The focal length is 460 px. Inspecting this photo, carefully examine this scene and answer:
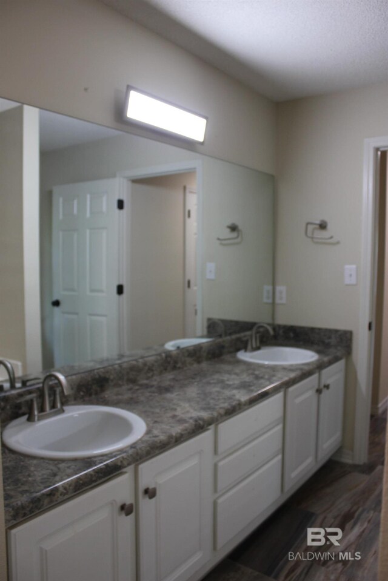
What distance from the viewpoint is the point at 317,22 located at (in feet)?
6.21

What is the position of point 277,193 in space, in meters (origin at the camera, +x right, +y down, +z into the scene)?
(0.57, -0.66, 3.08)

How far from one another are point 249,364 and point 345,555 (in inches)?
38.0

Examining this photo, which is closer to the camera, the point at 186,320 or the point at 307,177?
the point at 186,320

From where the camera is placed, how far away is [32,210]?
63.3 inches

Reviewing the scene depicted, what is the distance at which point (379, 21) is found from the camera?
187 centimetres

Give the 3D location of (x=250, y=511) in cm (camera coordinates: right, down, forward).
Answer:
(24, 95, 196)

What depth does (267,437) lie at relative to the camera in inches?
80.7

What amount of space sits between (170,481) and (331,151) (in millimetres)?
2221

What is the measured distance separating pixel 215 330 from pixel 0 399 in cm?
136

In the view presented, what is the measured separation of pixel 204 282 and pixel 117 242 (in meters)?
0.69

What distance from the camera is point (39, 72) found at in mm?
1532

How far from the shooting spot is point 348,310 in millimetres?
2834

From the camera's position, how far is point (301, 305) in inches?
119

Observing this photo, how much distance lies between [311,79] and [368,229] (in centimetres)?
92

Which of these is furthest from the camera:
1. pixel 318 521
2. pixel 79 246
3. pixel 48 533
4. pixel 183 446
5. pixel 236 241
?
pixel 236 241

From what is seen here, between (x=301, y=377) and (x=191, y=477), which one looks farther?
(x=301, y=377)

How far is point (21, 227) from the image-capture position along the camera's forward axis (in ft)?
5.17

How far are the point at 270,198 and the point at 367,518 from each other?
1947 mm

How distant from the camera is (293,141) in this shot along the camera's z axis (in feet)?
9.80

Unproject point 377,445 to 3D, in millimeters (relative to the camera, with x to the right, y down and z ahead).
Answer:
(1284, 1088, 3201)

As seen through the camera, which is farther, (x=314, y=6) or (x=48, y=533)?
(x=314, y=6)

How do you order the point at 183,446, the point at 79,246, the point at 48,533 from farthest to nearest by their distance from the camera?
the point at 79,246, the point at 183,446, the point at 48,533
